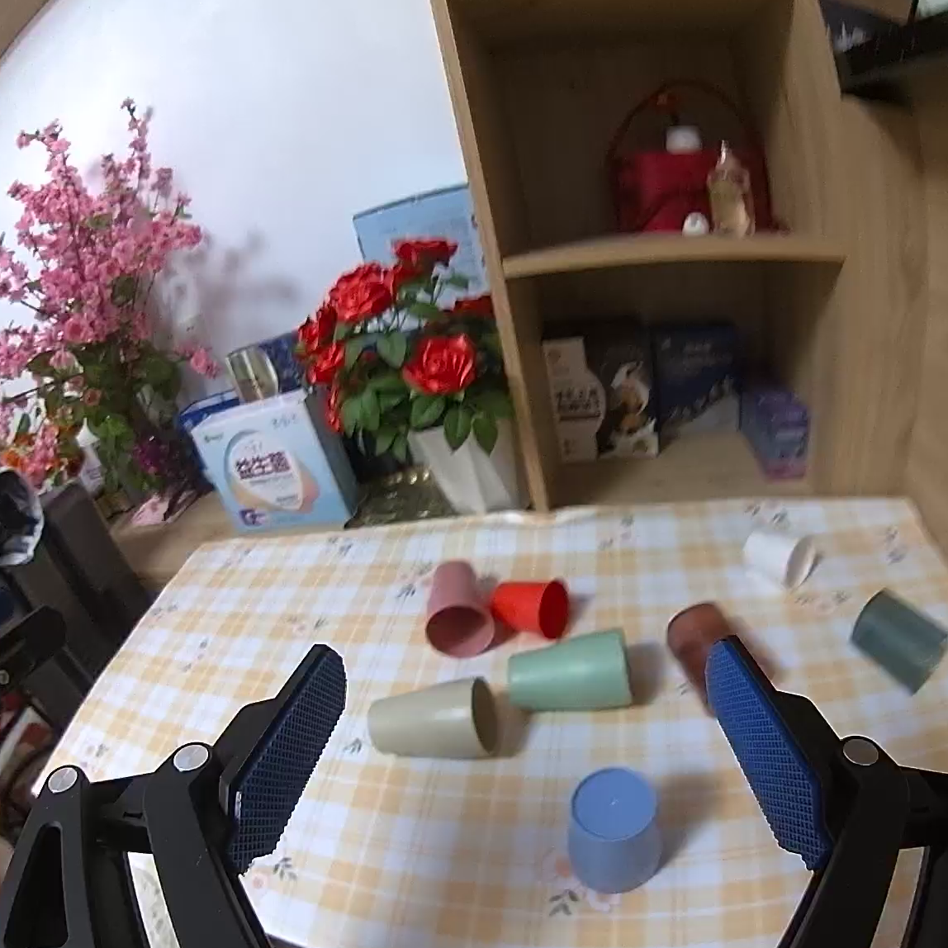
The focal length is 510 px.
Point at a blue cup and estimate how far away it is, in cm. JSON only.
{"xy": [613, 843], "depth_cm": 25.2}
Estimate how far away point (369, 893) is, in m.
0.322
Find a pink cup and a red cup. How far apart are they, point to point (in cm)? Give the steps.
Pink cup: pixel (457, 627), depth: about 55.3 cm
Red cup: pixel (527, 604), depth: about 51.2 cm
Offset in the image plane: about 8.3 cm
Depth offset = 55.3 - 51.2 = 4.1 cm
Straight-line distance = sqrt(offset in the image plane^2 + depth offset^2) = sqrt(8.3^2 + 4.1^2) = 9.3 cm
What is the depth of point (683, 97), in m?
0.575
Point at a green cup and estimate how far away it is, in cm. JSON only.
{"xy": [581, 671], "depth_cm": 42.1}
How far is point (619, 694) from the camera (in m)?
0.415
